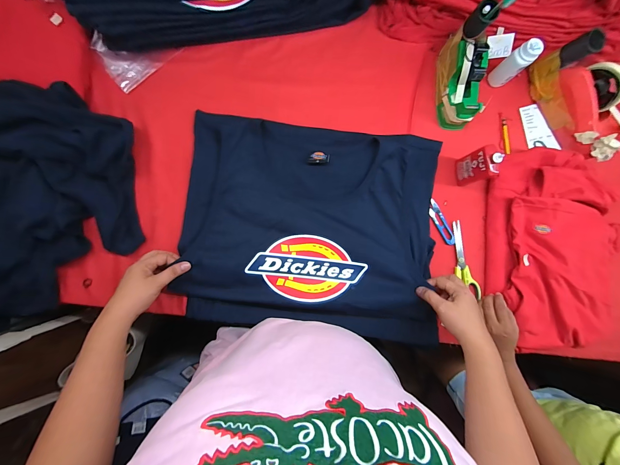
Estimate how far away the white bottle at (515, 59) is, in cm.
54.6
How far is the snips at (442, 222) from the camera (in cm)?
57.6
